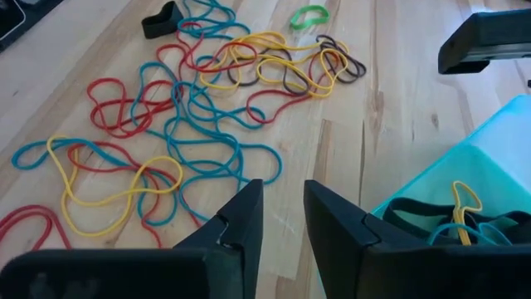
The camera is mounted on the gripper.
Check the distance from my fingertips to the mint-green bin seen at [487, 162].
I'd put it at 28.0 cm.

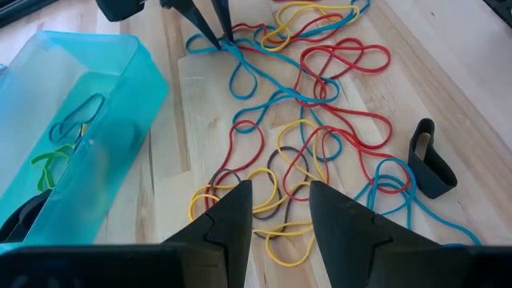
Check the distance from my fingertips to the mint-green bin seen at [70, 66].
I'd put it at 39.6 cm.

